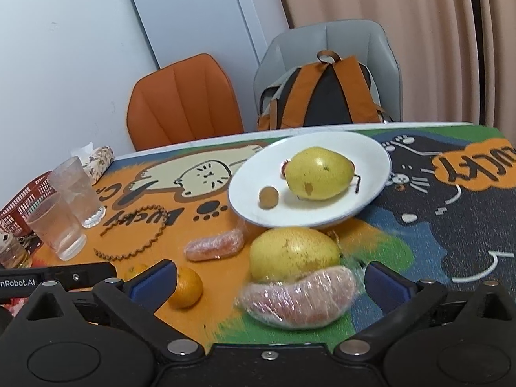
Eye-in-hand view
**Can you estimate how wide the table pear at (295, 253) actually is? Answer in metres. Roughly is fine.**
about 0.05 metres

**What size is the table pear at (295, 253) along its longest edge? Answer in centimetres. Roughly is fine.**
about 8 centimetres

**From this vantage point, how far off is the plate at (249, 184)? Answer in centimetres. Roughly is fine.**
about 40 centimetres

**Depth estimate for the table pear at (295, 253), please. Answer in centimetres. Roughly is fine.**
about 24 centimetres

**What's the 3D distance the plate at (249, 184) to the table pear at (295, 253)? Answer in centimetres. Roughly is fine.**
about 18 centimetres

